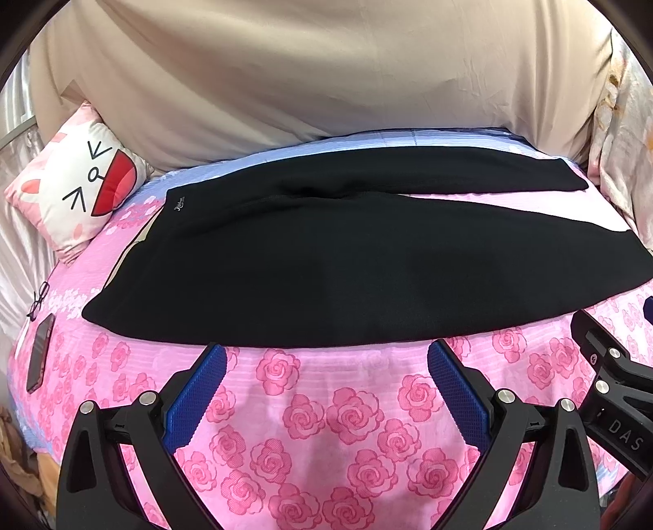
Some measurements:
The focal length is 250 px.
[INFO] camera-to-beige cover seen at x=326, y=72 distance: 34 cm
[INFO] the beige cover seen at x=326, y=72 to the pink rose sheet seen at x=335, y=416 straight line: 48 cm
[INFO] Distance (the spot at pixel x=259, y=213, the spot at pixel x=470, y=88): 47 cm
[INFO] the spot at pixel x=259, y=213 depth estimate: 29 cm
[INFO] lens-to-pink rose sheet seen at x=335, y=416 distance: 15 cm
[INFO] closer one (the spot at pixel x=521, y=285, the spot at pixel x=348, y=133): the spot at pixel x=521, y=285
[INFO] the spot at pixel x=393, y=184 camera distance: 29 cm
